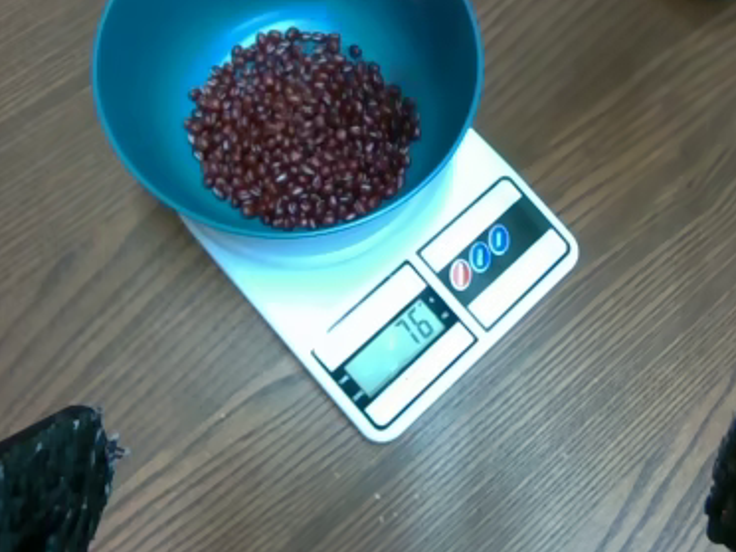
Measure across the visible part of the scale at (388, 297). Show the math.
Physical size ~ 15.1 cm
Edges: (281, 337), (494, 151)
Size in the image = sqrt((494 - 281)**2 + (337 - 151)**2) = 283 px
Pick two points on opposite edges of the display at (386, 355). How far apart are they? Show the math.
Physical size ~ 5.1 cm
Edges: (356, 383), (432, 313)
Size in the image = sqrt((432 - 356)**2 + (383 - 313)**2) = 103 px
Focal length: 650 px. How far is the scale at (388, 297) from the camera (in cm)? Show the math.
Depth = focal length * physical size / size in the image = 650 * 15.1 / 283 = 34.7 cm
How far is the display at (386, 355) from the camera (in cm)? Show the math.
Depth = focal length * physical size / size in the image = 650 * 5.1 / 103 = 32.2 cm
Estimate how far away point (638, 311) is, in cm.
36.0
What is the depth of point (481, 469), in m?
0.33
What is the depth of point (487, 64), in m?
0.40
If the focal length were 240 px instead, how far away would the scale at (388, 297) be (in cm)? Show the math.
Depth = focal length * physical size / size in the image = 240 * 15.1 / 283 = 12.8 cm
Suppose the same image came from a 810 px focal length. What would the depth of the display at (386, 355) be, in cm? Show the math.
Depth = focal length * physical size / size in the image = 810 * 5.1 / 103 = 40.1 cm
